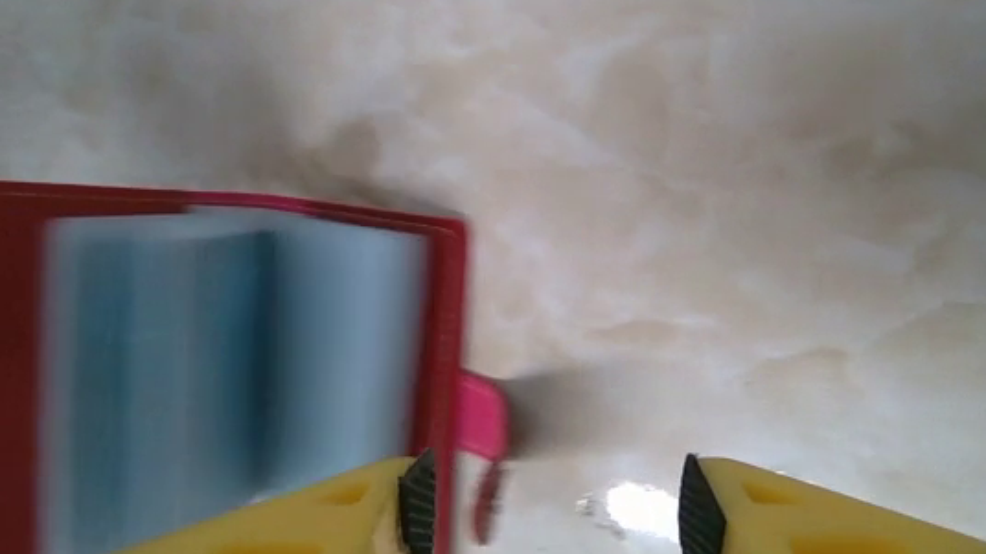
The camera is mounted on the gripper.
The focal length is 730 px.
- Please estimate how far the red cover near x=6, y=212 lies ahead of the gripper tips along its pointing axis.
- 94 millimeters
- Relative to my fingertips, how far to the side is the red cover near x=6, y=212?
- 137 millimeters left
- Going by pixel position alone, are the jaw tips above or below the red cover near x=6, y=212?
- below
